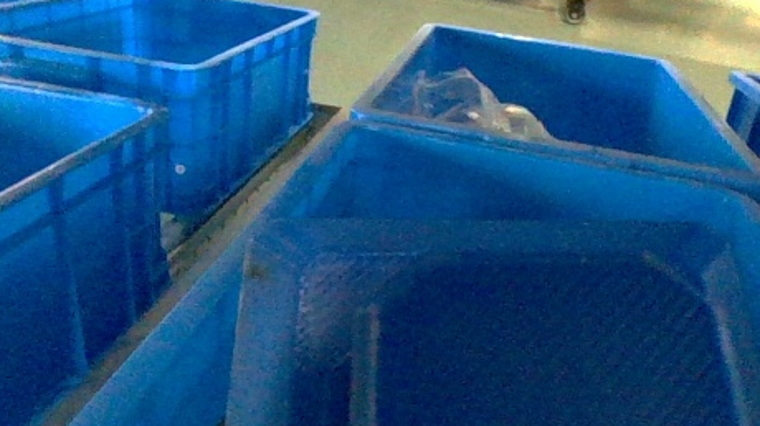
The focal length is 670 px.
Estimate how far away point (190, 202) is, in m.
0.691
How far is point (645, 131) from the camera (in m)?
0.899
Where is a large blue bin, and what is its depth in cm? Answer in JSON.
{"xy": [627, 93], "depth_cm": 92.8}
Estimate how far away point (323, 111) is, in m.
1.029
